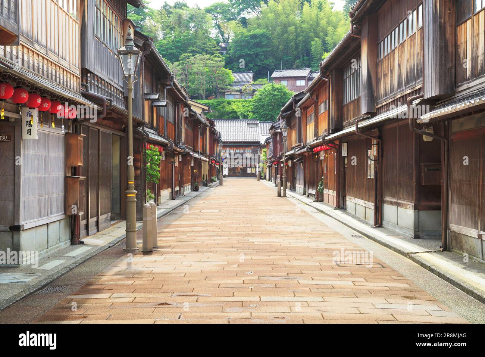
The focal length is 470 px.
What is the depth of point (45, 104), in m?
9.562
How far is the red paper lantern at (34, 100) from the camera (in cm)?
912.5
